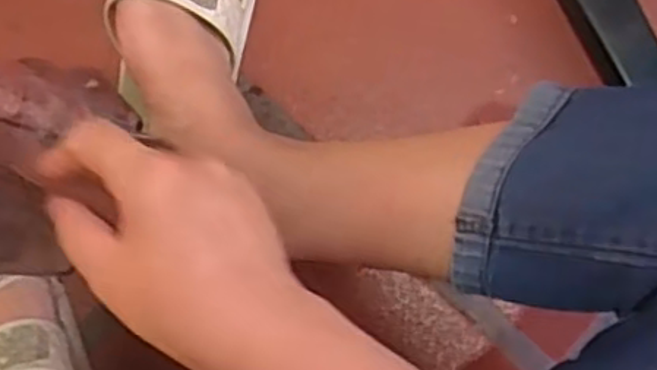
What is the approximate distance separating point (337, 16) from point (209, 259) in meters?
0.290

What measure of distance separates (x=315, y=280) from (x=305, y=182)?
122 mm

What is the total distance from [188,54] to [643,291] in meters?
0.269

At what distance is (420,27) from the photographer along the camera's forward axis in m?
0.574

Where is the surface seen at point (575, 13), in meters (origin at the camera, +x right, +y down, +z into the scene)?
(0.163, -0.113, 0.548)

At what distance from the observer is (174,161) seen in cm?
33.4

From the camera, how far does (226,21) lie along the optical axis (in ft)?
1.670

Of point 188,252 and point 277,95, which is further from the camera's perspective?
point 277,95

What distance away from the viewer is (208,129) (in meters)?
0.466

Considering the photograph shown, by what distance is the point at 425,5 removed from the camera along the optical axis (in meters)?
0.575

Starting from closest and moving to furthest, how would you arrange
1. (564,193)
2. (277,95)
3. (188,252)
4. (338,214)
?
(188,252)
(564,193)
(338,214)
(277,95)

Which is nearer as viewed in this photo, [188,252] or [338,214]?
[188,252]

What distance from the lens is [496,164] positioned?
0.410 meters

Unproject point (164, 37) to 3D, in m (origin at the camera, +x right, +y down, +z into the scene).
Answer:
(-0.093, -0.084, 0.475)

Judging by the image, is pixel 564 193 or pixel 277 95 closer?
pixel 564 193

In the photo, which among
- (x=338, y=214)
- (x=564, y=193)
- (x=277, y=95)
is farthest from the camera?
(x=277, y=95)

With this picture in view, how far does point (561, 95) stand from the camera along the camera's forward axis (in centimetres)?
43.8

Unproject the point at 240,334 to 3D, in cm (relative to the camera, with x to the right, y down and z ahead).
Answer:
(-3.3, 5.5, 31.9)

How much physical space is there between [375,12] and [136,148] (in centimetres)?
28.1

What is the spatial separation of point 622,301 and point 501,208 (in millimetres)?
69

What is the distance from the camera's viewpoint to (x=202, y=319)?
319 mm

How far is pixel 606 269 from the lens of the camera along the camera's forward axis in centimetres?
38.4

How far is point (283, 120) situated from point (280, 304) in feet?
0.854
